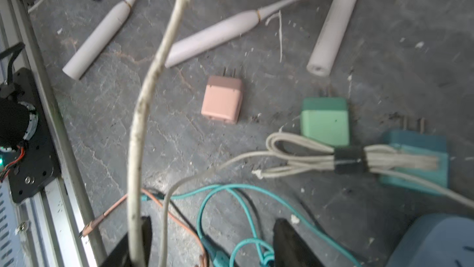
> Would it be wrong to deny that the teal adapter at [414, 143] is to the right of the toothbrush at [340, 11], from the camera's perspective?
Yes
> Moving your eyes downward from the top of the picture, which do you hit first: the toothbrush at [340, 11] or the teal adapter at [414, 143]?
The toothbrush
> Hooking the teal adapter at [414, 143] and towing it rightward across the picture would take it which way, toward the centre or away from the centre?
Away from the centre
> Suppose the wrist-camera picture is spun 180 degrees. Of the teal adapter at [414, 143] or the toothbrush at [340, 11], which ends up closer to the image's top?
The teal adapter
